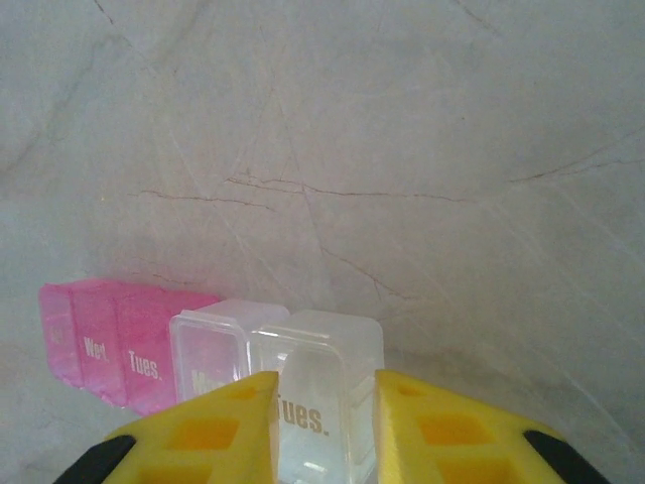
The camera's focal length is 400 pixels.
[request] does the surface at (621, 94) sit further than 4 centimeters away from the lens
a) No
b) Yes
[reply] b
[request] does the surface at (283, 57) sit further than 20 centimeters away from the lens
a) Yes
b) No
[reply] b
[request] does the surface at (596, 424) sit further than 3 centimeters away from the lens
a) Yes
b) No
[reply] a
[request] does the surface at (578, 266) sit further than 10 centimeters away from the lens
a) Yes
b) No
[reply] b
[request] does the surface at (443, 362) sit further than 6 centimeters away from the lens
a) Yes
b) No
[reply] a
